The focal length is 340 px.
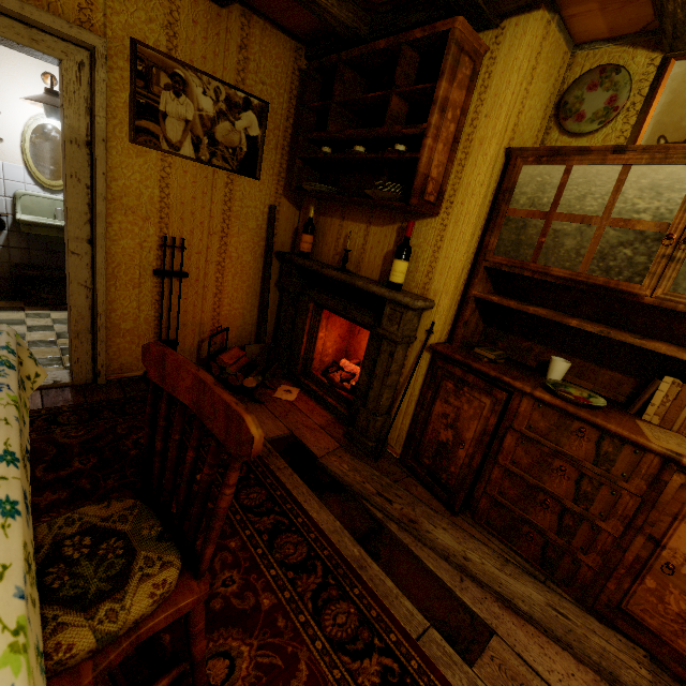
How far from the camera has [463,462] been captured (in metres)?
2.14

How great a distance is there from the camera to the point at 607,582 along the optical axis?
1.68 m

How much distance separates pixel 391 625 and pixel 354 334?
8.28 feet

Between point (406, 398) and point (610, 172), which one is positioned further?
point (406, 398)

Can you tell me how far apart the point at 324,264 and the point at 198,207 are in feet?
3.64

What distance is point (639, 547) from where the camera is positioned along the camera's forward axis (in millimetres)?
1578

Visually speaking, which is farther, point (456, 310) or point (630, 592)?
point (456, 310)

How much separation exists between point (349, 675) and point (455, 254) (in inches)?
84.7

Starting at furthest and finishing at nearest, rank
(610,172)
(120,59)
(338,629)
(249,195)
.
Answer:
1. (249,195)
2. (120,59)
3. (610,172)
4. (338,629)

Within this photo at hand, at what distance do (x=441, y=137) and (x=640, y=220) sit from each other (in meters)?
1.12

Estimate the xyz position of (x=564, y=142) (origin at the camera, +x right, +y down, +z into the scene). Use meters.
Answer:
(1.43, -1.30, 2.22)

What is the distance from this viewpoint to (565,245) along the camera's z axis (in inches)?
72.1

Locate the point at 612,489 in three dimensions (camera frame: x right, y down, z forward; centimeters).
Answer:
(129, 70, 165)

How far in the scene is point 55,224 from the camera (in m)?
3.83

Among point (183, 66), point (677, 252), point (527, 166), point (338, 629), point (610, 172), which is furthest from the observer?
point (183, 66)

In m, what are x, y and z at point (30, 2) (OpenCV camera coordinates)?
(-1.69, -1.84, 1.85)

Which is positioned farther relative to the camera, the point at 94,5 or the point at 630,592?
the point at 94,5

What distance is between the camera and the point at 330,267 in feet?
9.59

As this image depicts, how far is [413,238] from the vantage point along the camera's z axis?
2.43 metres

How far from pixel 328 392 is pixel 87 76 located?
2771 mm

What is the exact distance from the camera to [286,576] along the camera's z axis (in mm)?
1579

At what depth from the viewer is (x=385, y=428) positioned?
8.77 ft

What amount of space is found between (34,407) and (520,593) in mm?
3128
